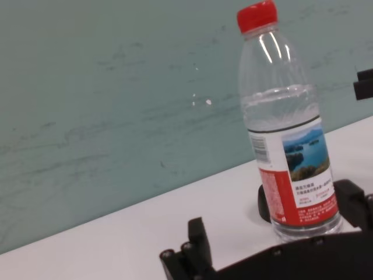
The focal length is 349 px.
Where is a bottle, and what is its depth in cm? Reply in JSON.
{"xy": [290, 125], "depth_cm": 28.2}
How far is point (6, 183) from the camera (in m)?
0.51
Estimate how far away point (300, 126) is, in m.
0.28
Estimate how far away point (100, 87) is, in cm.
52.8
